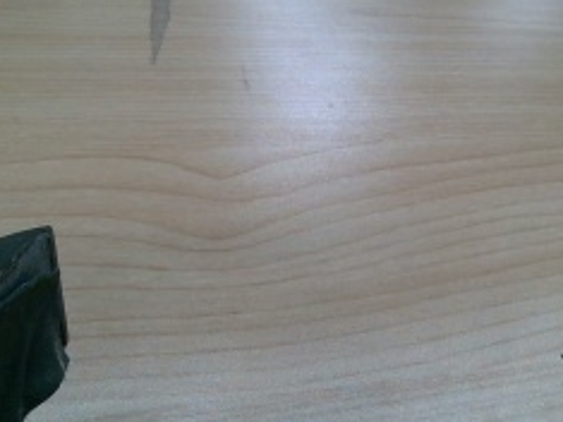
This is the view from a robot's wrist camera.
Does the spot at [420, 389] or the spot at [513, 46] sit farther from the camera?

The spot at [513, 46].

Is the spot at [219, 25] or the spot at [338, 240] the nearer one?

The spot at [338, 240].

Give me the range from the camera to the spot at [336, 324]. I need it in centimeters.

Approx. 13.2 cm.

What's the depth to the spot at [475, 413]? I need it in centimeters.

Approx. 11.9 cm.

